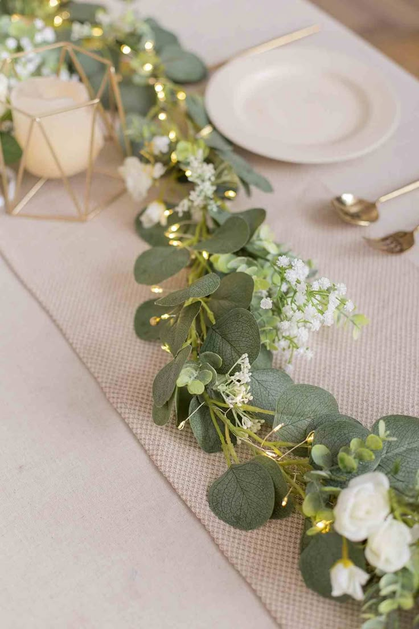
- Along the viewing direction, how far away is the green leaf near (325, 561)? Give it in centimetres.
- 60.9 cm
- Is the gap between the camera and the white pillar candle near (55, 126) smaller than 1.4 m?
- yes
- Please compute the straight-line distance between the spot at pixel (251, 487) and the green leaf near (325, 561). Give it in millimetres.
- 71 mm
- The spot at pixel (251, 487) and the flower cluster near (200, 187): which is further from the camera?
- the flower cluster near (200, 187)
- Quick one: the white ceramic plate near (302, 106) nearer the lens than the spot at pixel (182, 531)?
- no
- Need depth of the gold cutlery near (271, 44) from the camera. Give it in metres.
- 1.009 m
